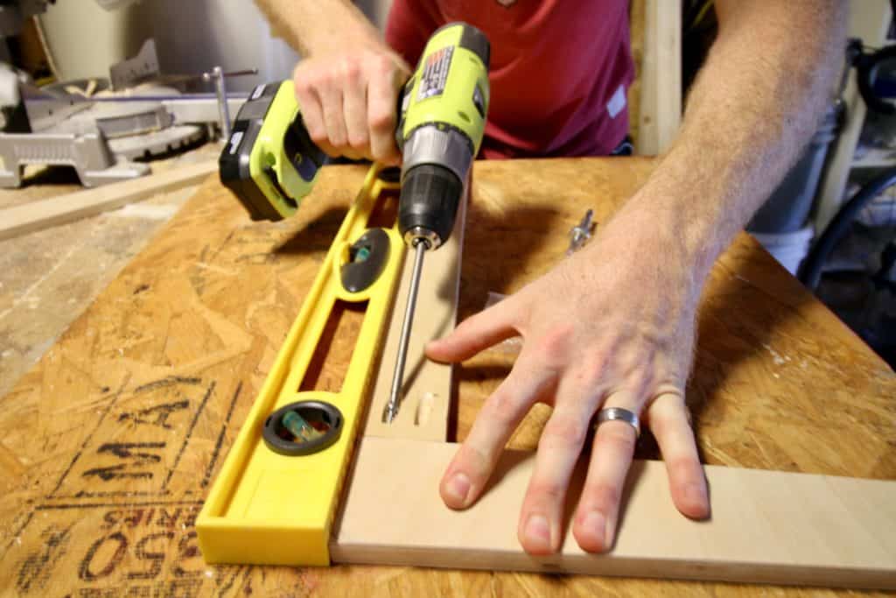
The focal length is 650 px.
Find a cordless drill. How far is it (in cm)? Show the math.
Position in the image: (420, 138)
Endpoints: (237, 197), (487, 111)
Apparent span = sqrt((487 - 237)**2 + (197 - 111)**2) = 264 px
Actual span ~ 20.3 cm
Depth = focal length * actual span / apparent span = 650 * 20.3 / 264 = 50.0 cm
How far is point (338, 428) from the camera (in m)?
0.353
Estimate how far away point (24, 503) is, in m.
0.351
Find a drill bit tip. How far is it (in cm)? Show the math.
Position in the image: (406, 334)
Endpoints: (389, 421), (423, 240)
Apparent span = sqrt((423 - 389)**2 + (421 - 240)**2) = 184 px
Actual span ~ 11.4 cm
Depth = focal length * actual span / apparent span = 650 * 11.4 / 184 = 40.3 cm
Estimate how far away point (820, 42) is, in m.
0.500
